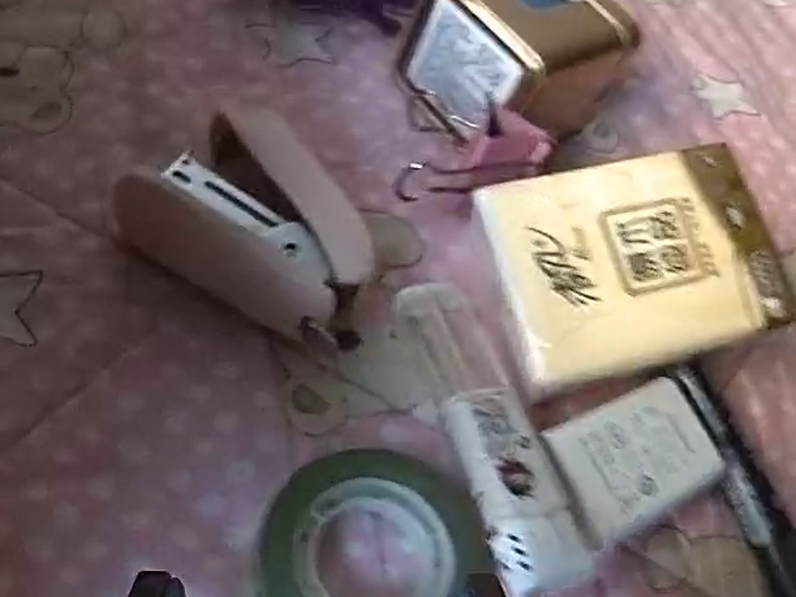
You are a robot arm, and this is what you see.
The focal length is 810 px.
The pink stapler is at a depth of 179 mm.
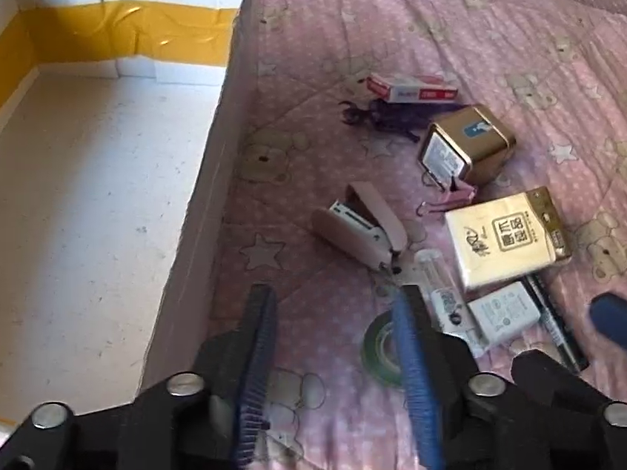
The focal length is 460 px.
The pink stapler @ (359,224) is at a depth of 288 mm.
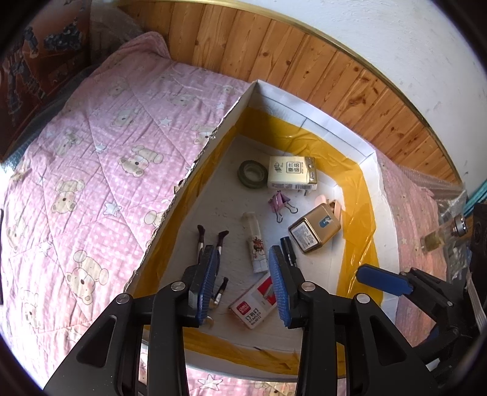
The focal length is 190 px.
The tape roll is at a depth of 287 mm.
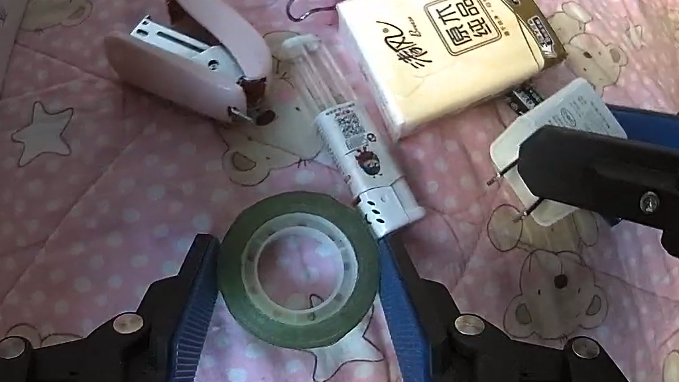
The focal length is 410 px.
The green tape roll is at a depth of 122 mm.
